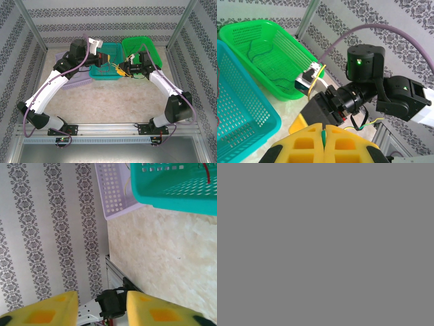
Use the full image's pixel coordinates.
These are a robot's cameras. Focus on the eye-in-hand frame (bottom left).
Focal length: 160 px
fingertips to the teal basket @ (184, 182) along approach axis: 0.211 metres
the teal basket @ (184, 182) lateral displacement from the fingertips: right 0.137 metres
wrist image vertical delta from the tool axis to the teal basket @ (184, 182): up 0.038 metres
